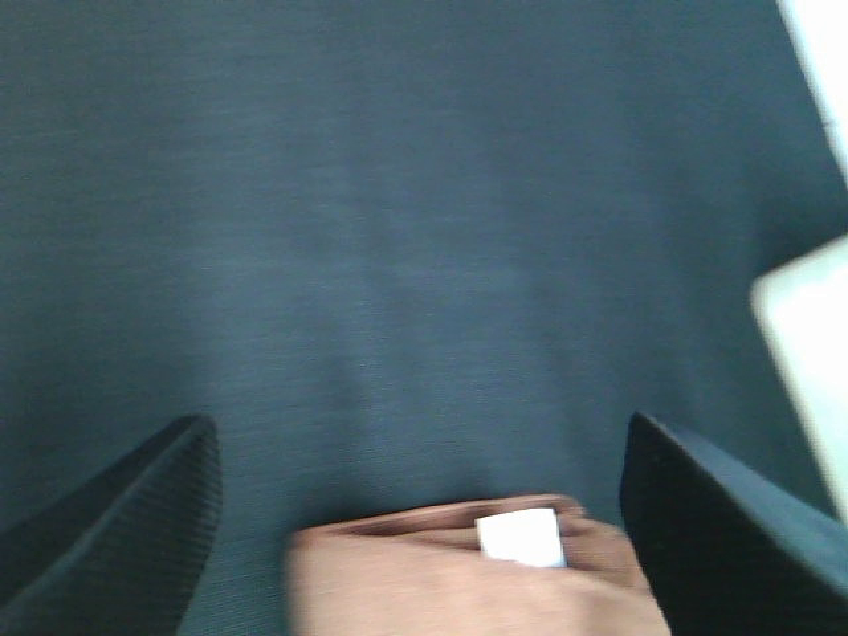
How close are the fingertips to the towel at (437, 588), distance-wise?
approx 0.206 m
